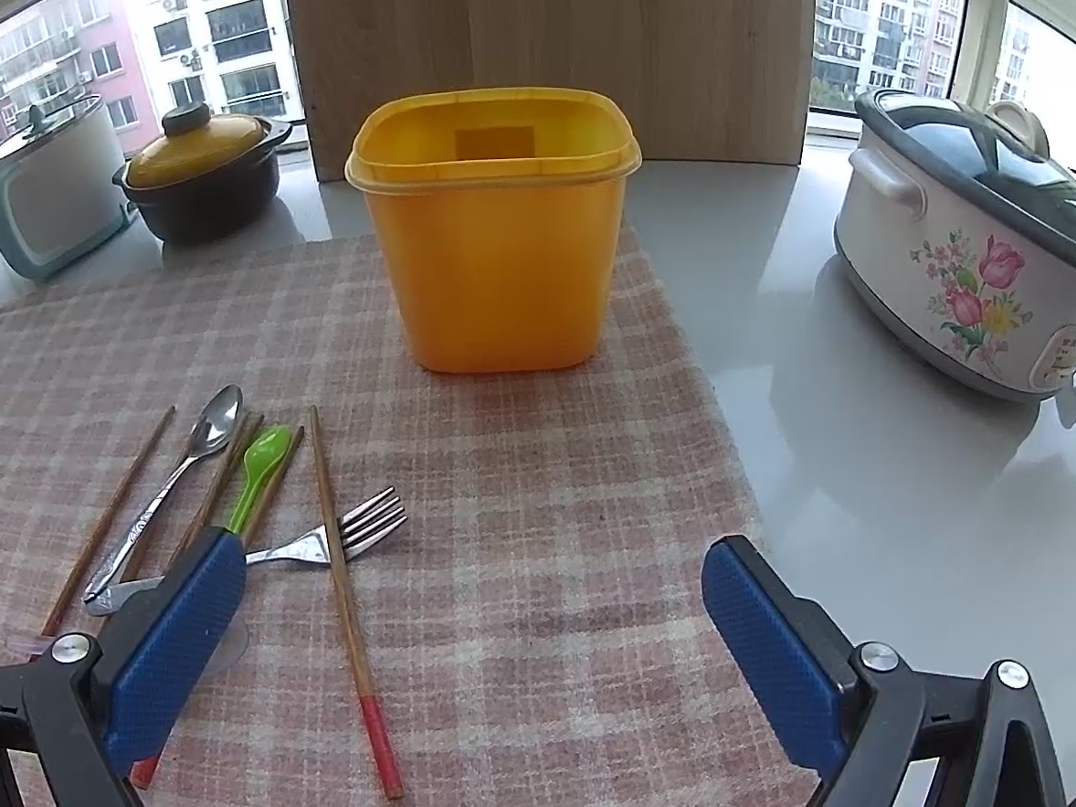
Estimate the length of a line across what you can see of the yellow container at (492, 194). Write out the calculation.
Actual span ~ 12.1 cm
Opposite edges: (377, 235), (618, 224)
Span in the image = sqrt((618 - 377)**2 + (235 - 224)**2) = 241 px
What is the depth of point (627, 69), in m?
0.495
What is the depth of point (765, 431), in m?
0.296
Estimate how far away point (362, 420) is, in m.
0.325
